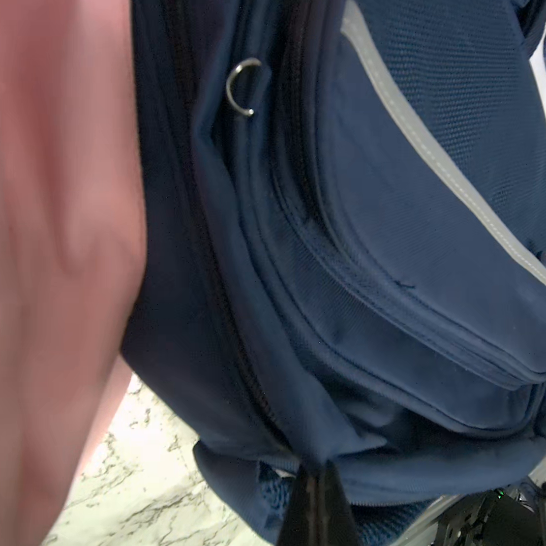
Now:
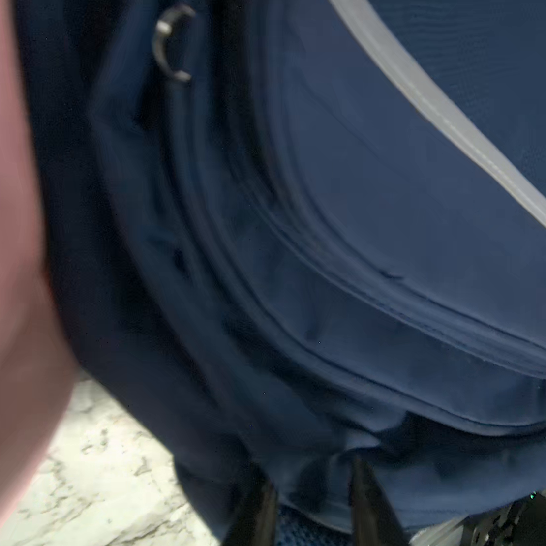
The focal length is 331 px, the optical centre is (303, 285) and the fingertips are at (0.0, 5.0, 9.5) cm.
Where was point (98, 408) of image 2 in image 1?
[145, 391]
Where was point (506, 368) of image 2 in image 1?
[483, 378]
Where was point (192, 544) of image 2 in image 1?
[208, 517]
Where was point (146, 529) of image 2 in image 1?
[173, 499]
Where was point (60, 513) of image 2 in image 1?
[108, 479]
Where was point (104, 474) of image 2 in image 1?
[144, 447]
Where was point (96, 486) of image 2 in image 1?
[137, 457]
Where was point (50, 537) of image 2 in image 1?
[98, 500]
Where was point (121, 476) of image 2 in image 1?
[157, 451]
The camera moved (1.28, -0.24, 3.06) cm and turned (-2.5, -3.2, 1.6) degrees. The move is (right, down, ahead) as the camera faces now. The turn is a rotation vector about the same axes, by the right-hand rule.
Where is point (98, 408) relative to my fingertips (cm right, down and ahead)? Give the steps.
In image 1: (145, 391)
Lens distortion: small
Corrected for the turn = (145, 391) rotated by (2.5, 3.2, -1.6) degrees = (172, 377)
Parallax in x = 172 - 98 = 74 px
Pixels from centre = 172 - 303 = -131 px
Depth = (focal length · move right - pixels from centre · move ahead) / parallax = (331 · 1.28 - (-131) · 3.06) / 74 = (423.68 - (-400.86)) / 74 = 824.54 / 74 = 11.1 cm
Right of the camera ≈ -6.9 cm
Down from the camera ≈ 3.9 cm
Offset = (right, down, depth) - fingertips = (-6.9, 3.9, 11.1) - (0.0, 5.0, 9.5) = (-6.9, -1.1, 1.6) cm
Would closing now pinch that exact spot? no
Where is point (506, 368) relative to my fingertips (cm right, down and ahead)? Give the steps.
In image 1: (483, 378)
Lens distortion: small
Corrected for the turn = (483, 378) rotated by (2.5, 3.2, -1.6) degrees = (508, 360)
Parallax in y = 360 - 368 = -8 px, too small to triangulate
Depth ≈ 13.6 cm
Right of the camera ≈ 8.3 cm
Down from the camera ≈ 3.2 cm
Offset = (right, down, depth) - fingertips = (8.3, 3.2, 13.6) - (0.0, 5.0, 9.5) = (8.3, -1.8, 4.1) cm
Would closing now pinch that exact spot? no
